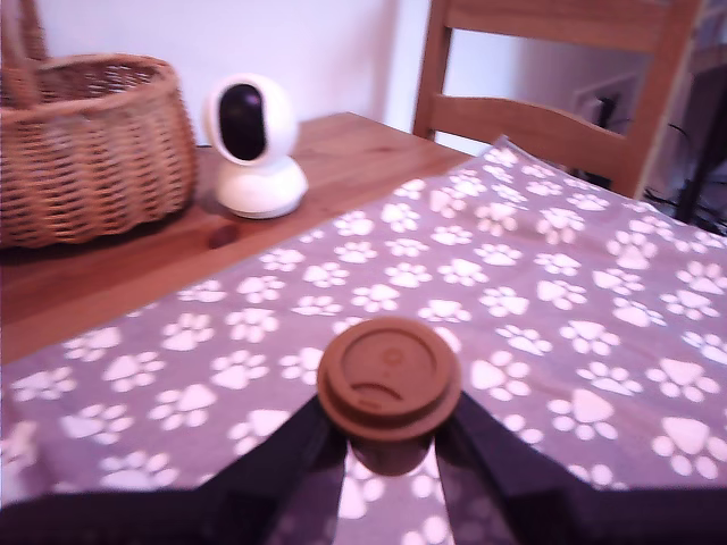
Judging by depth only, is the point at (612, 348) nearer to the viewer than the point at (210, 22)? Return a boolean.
true
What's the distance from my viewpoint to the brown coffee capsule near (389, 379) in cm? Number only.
10.7
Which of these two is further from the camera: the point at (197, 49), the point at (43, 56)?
point at (197, 49)
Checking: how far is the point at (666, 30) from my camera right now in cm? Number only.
50.7
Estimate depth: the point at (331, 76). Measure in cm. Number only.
70.0
